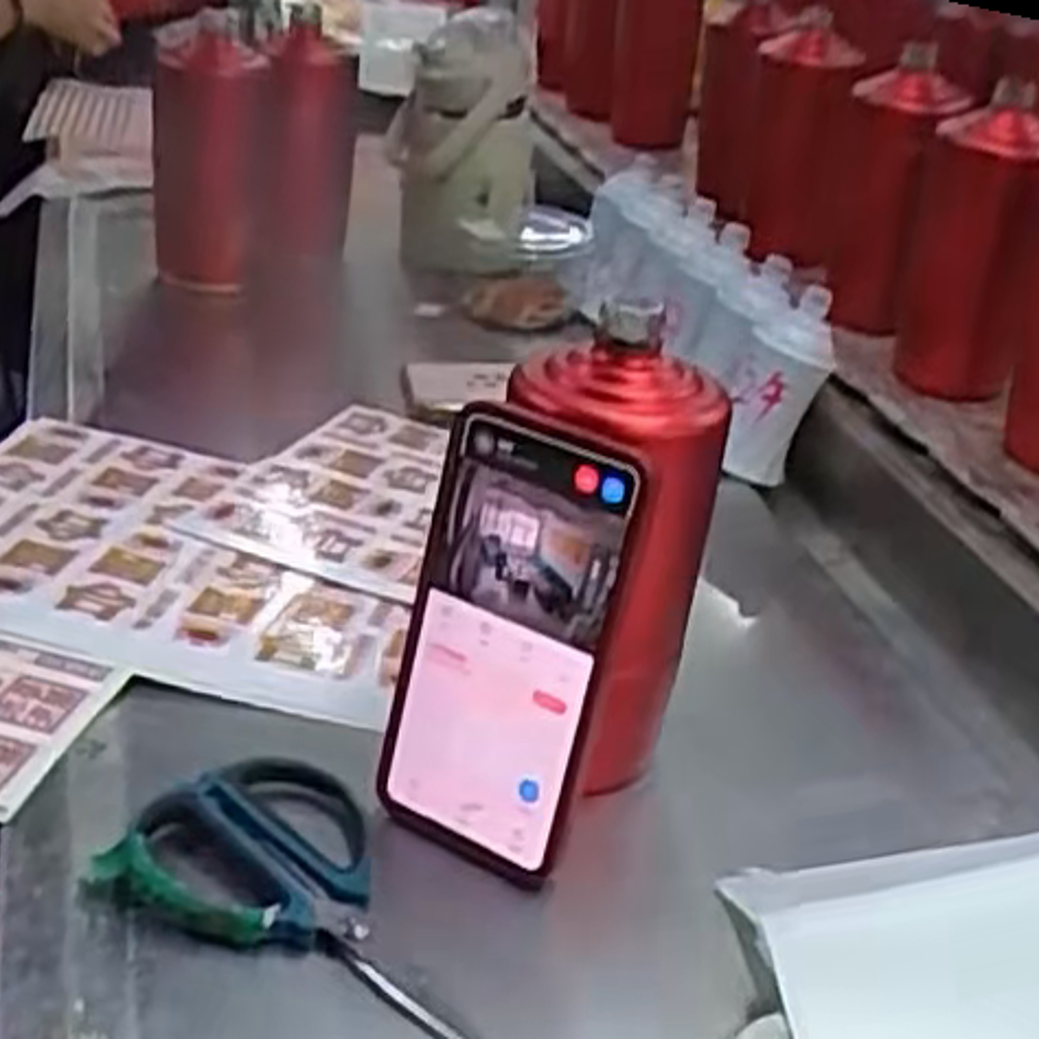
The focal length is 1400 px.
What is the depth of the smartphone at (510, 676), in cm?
51.7
